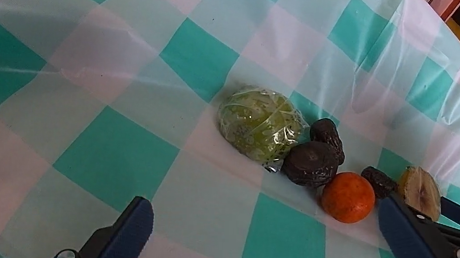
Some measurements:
**Question:** If only the left half of the picture were kept, would the orange fruit at <348, 195> be cropped out?
**Answer:** yes

**Question:** To drag the orange fruit at <348, 195> toward the middle of the image, which side of it do you hold, right or left?
**Answer:** left

